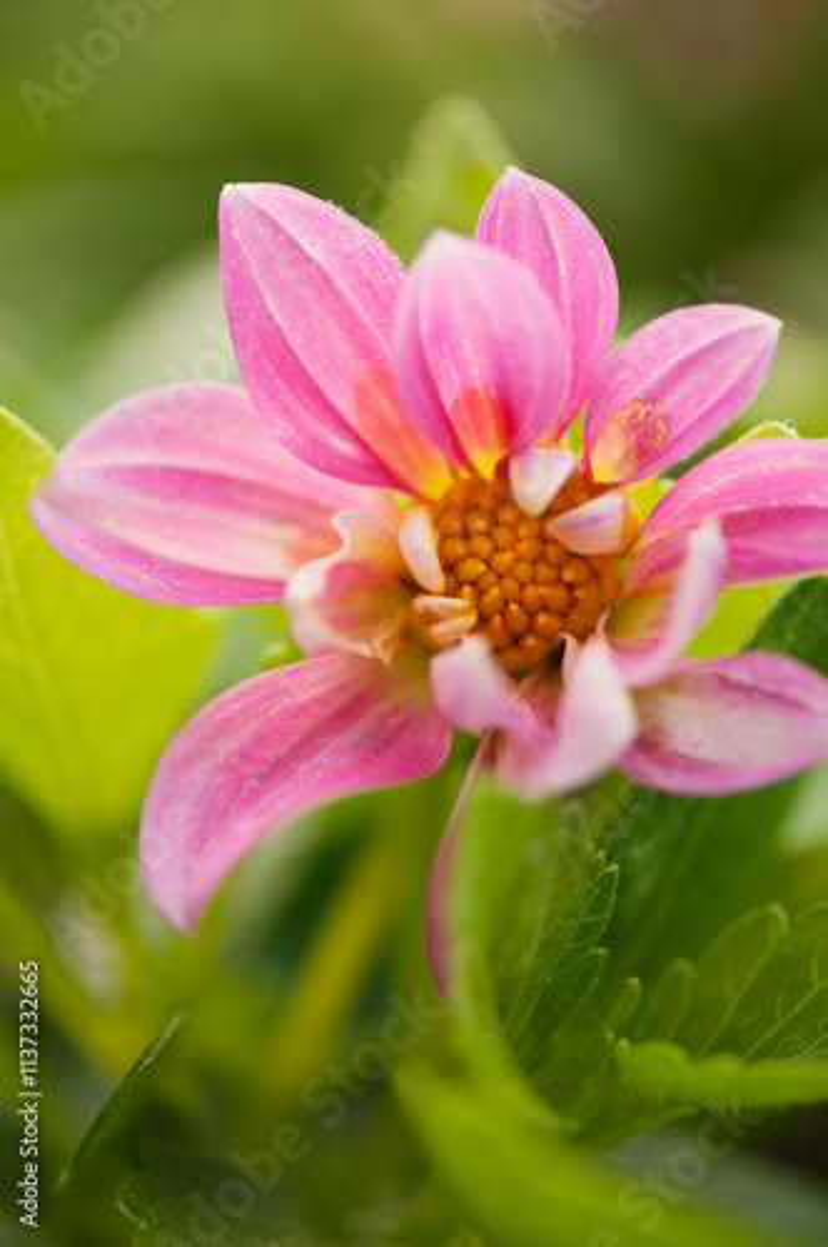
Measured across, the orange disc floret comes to 1.7 cm.
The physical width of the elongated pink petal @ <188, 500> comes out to 1.8 cm.
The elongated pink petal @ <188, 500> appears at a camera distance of 18.8 cm.
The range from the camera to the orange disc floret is 18.9 cm.
